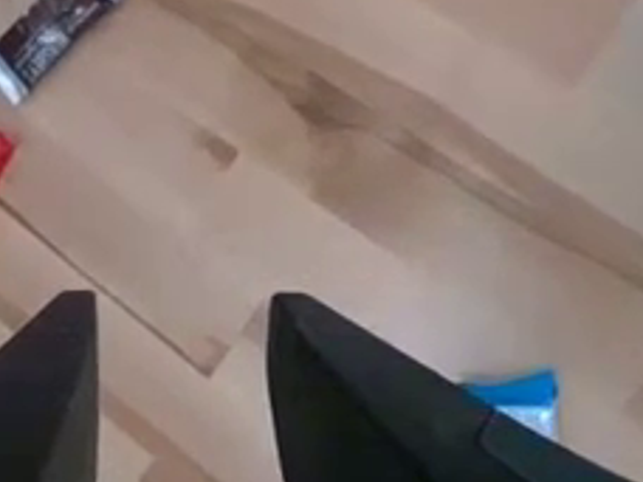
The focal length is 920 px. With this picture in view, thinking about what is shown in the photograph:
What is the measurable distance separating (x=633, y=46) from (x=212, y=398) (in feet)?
0.692

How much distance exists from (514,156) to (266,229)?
0.100 meters

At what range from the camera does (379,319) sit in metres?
0.378

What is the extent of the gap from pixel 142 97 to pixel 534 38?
16.2cm

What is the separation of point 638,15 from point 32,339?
0.315 metres

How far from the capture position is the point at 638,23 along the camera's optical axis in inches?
14.02

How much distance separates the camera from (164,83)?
0.400 metres

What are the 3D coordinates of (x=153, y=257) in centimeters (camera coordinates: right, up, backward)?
(-7.4, -0.7, -40.0)

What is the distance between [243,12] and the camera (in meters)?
0.391

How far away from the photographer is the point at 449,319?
1.218ft

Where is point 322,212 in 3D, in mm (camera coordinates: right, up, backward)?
(-1, 12, -383)

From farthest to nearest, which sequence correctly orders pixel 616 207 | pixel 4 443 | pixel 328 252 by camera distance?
1. pixel 328 252
2. pixel 616 207
3. pixel 4 443

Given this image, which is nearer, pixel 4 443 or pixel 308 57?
pixel 4 443

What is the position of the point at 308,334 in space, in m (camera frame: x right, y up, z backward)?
(-0.002, -0.009, -0.095)

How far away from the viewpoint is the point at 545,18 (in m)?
0.363

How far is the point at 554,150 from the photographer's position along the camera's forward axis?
363 mm

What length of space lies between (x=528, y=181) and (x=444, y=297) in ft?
0.175

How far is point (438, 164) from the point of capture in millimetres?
372

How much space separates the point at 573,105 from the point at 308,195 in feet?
0.341

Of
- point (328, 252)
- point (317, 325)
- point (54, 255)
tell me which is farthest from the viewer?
point (54, 255)

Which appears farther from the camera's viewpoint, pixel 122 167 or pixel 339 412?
pixel 122 167

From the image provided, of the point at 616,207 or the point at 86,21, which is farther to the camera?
the point at 86,21

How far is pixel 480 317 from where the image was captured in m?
0.369
